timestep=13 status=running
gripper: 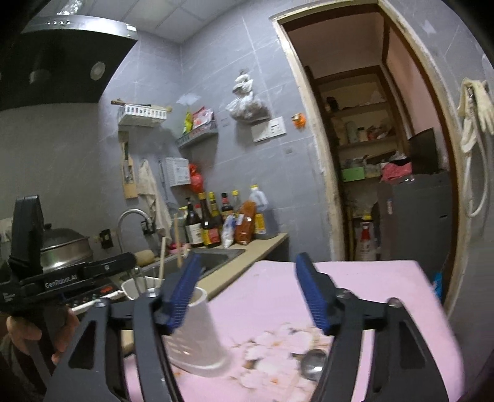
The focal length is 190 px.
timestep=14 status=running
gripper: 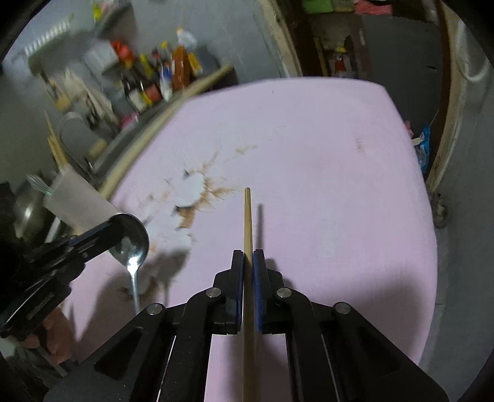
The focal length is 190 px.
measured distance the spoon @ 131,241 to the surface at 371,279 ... 7.1 in.
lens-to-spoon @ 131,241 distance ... 5.3 in.
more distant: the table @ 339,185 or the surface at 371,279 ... The table @ 339,185.
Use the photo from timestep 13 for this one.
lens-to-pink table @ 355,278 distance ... 13.6 in.
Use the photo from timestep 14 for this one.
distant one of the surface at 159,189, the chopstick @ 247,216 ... The surface at 159,189.
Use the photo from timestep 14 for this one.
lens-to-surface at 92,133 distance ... 24.9 in.
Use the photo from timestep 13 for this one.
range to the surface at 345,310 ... 2.5 in.
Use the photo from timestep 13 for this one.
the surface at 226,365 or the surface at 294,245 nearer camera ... The surface at 226,365.
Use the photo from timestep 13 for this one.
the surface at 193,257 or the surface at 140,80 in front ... The surface at 193,257.
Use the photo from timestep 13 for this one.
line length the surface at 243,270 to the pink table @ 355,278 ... 13.1 in.
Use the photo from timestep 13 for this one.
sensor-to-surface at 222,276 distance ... 20.8 in.
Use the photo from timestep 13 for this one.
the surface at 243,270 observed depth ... 22.4 in.
